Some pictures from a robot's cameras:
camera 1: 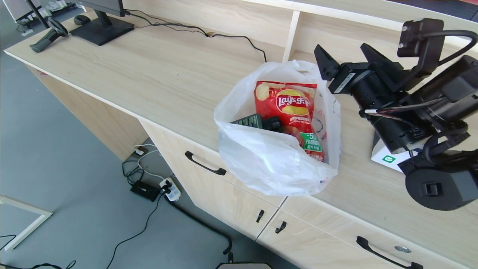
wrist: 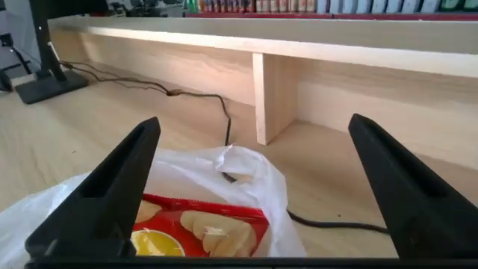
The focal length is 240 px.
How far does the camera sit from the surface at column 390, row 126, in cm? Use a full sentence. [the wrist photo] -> The surface at column 390, row 126 is at a depth of 35.5 cm.
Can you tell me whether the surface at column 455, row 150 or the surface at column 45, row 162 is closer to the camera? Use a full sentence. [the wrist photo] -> Comparing the surface at column 455, row 150 with the surface at column 45, row 162, the nearer to the camera is the surface at column 455, row 150.
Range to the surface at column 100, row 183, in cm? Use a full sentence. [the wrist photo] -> From where the picture was taken, the surface at column 100, row 183 is about 7.9 cm away.
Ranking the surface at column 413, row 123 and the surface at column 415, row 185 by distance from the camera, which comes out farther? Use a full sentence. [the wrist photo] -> Out of the surface at column 413, row 123 and the surface at column 415, row 185, the one further from the camera is the surface at column 413, row 123.
